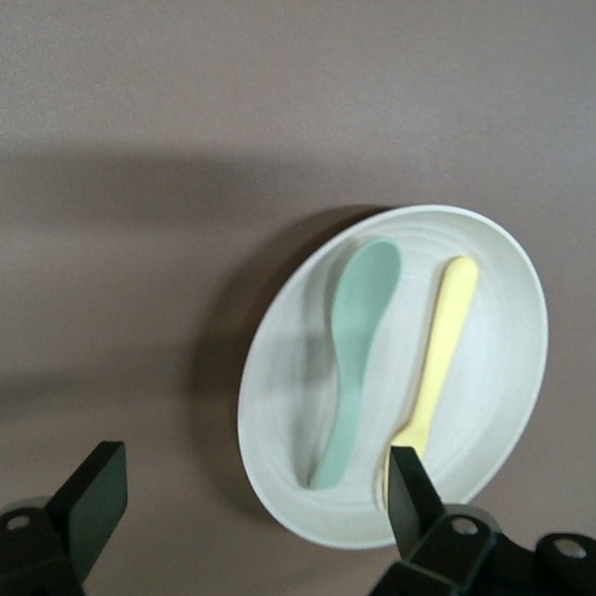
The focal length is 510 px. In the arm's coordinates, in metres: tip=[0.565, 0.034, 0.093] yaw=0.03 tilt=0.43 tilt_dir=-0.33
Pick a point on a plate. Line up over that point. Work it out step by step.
Plate: at (258, 413)
Spot straight below the gripper: (190, 374)
Error right in the image ≈ 0.032 m
Error up in the image ≈ -0.025 m
Image right, in the arm's axes = (cos(yaw), sin(yaw)) = (cos(0.03), sin(0.03)) = (1.000, 0.030)
Image up, in the arm's axes = (-sin(yaw), cos(yaw)) = (-0.030, 1.000)
Move = error right × image right + error up × image up = 0.032 × (1.000, 0.030) + (-0.025) × (-0.030, 1.000) = (0.033, -0.024) m
Target = tip + move = (0.565, 0.034) + (0.033, -0.024) = (0.598, 0.010) m
Distance to move = √(0.033² + (-0.024)²) = 0.041 m
Already lined up (within 0.02 m)? 0.041 ≥ 0.02, so no
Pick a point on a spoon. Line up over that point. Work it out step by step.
Spoon: at (353, 341)
Spot straight below the gripper: (190, 374)
Error right in the image ≈ 0.083 m
Error up in the image ≈ 0.009 m
Image right, in the arm's axes = (cos(yaw), sin(yaw)) = (cos(0.03), sin(0.03)) = (1.000, 0.030)
Image up, in the arm's axes = (-sin(yaw), cos(yaw)) = (-0.030, 1.000)
Move = error right × image right + error up × image up = 0.083 × (1.000, 0.030) + 0.009 × (-0.030, 1.000) = (0.083, 0.011) m
Target = tip + move = (0.565, 0.034) + (0.083, 0.011) = (0.648, 0.045) m
Distance to move = √(0.083² + 0.011²) = 0.084 m
Already lined up (within 0.02 m)? 0.084 ≥ 0.02, so no
